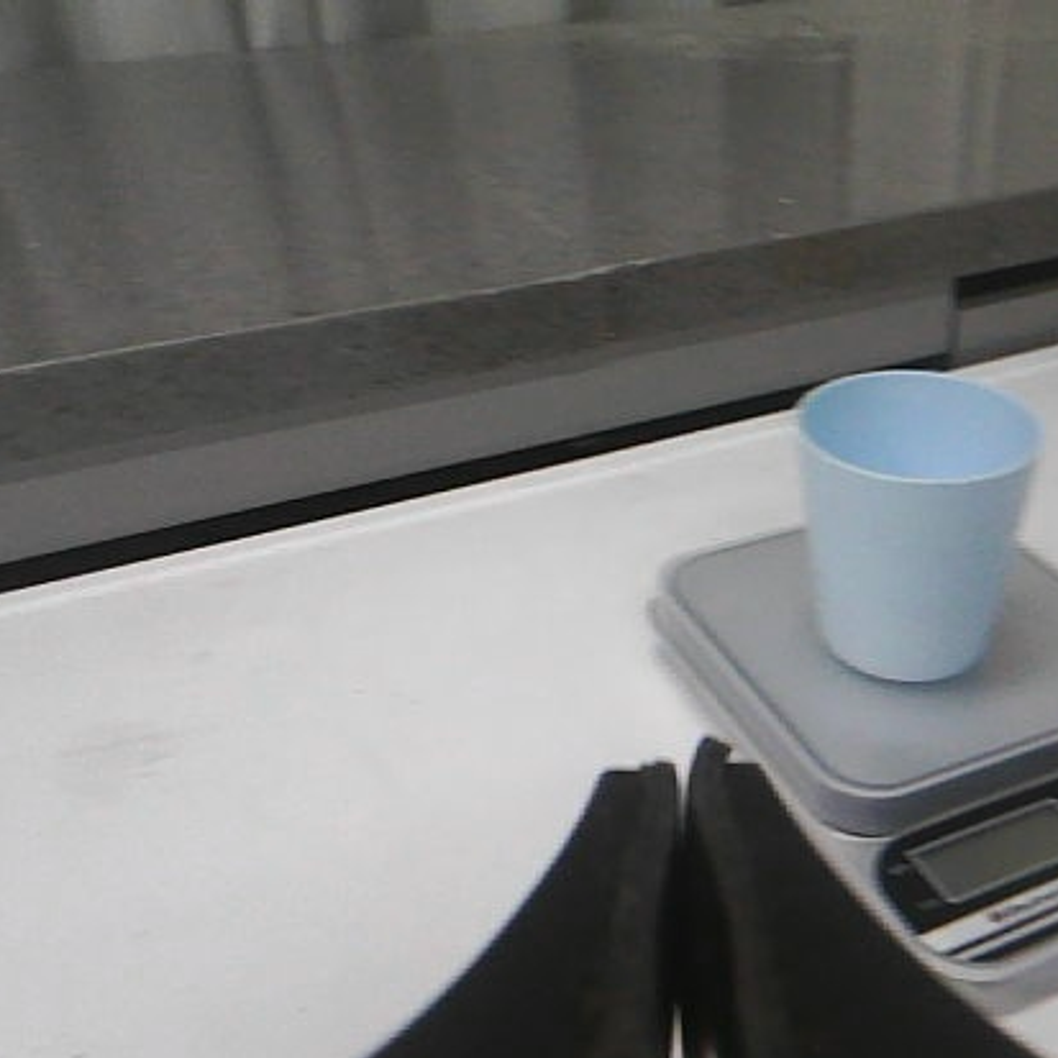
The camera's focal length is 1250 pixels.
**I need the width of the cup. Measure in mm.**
63 mm

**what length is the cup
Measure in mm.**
103 mm

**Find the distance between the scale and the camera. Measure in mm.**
386 mm

